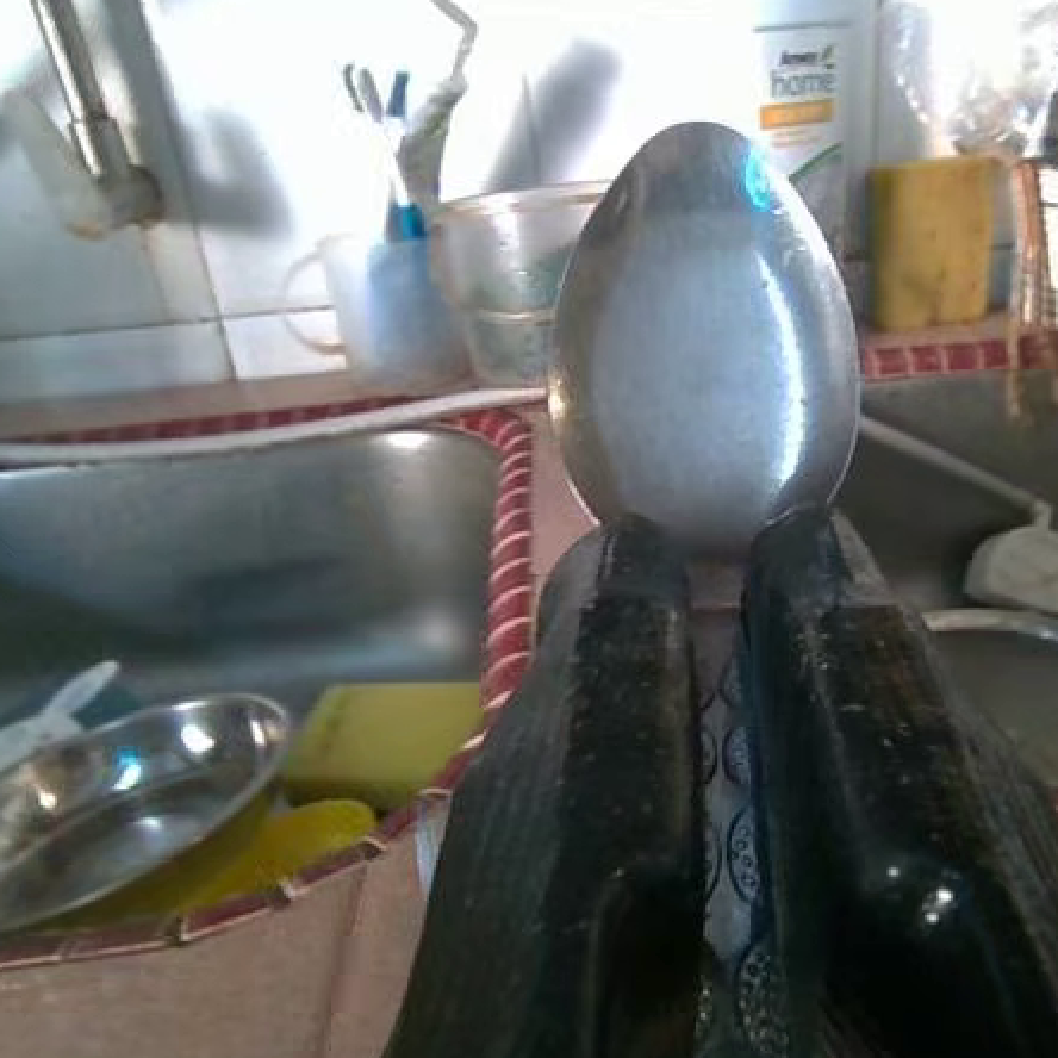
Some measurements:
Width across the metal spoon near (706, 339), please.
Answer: My estimate is 3.6 centimetres.
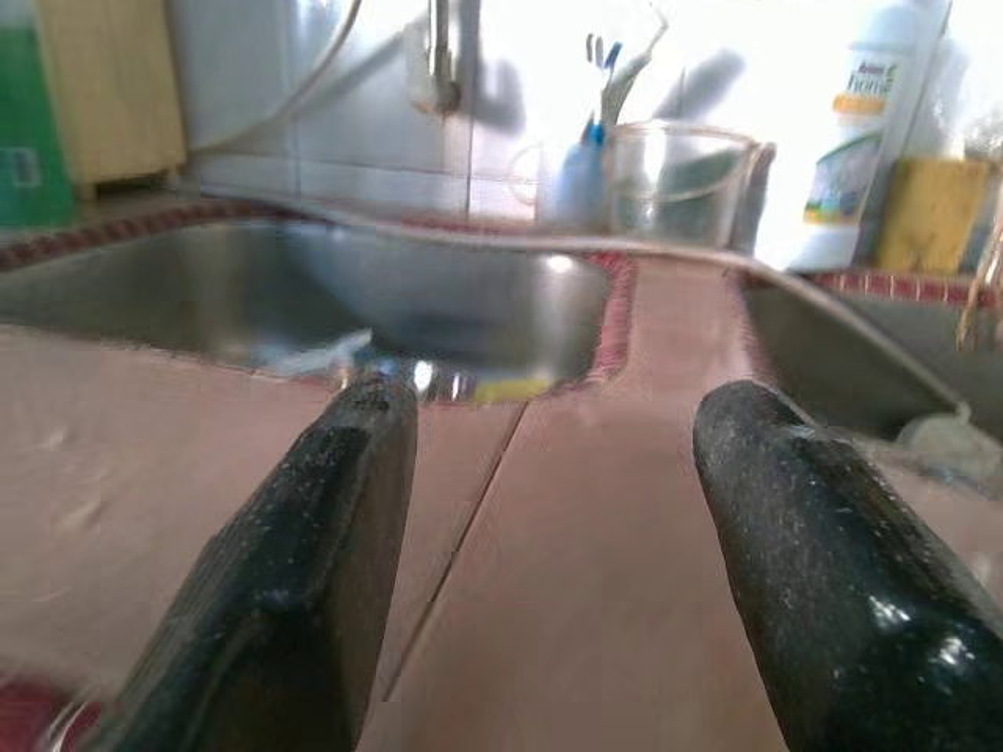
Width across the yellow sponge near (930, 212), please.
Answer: My estimate is 6.8 centimetres.
